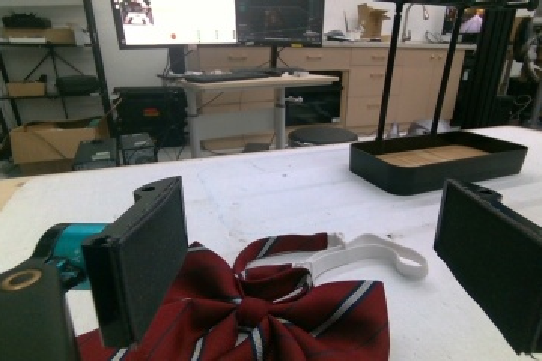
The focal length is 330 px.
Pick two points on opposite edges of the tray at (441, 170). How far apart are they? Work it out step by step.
Actual size ≈ 20.2 cm
Opposite edges: (353, 172), (526, 152)
Apparent size = sqrt((526 - 353)^2 + (172 - 152)^2) = 174 px
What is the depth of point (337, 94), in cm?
304.0
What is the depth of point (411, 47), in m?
2.940
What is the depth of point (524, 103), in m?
3.194
